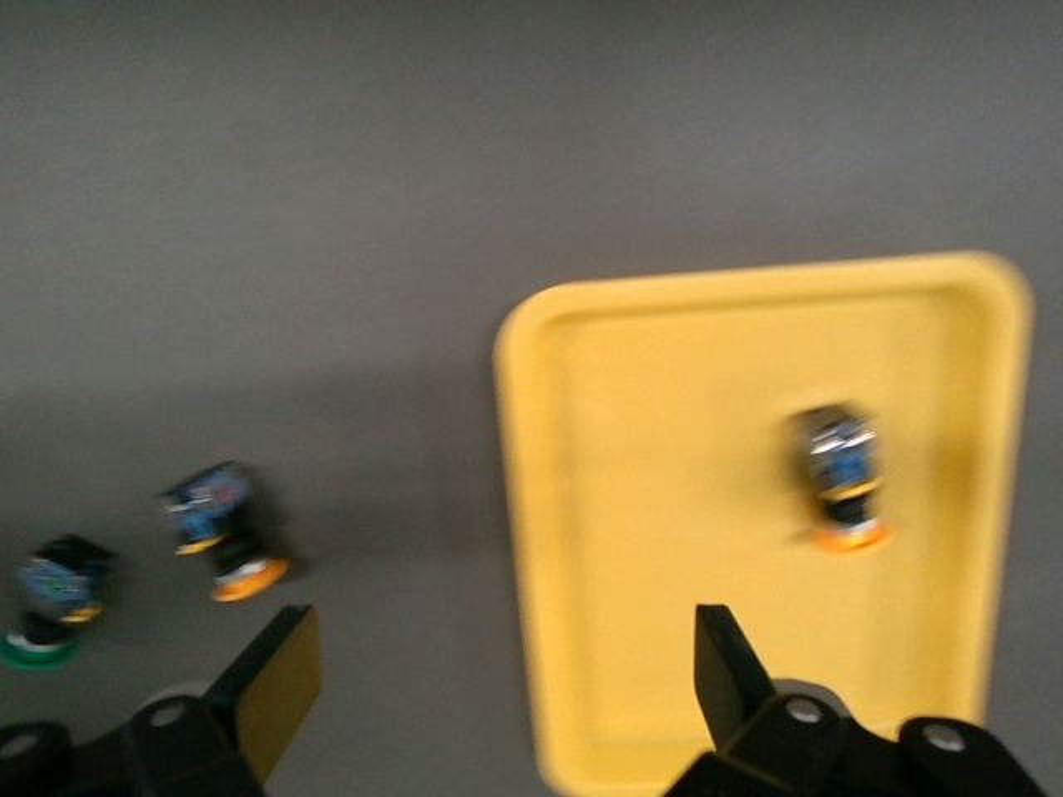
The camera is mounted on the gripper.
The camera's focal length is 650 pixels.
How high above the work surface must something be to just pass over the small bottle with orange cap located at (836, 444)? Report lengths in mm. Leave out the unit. 40
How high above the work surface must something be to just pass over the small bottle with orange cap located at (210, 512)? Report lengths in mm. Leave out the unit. 33
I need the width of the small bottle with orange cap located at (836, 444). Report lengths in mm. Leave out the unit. 35
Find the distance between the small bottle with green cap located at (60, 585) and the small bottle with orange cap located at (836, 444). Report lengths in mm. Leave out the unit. 462
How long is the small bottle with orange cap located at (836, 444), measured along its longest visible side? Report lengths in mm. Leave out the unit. 80
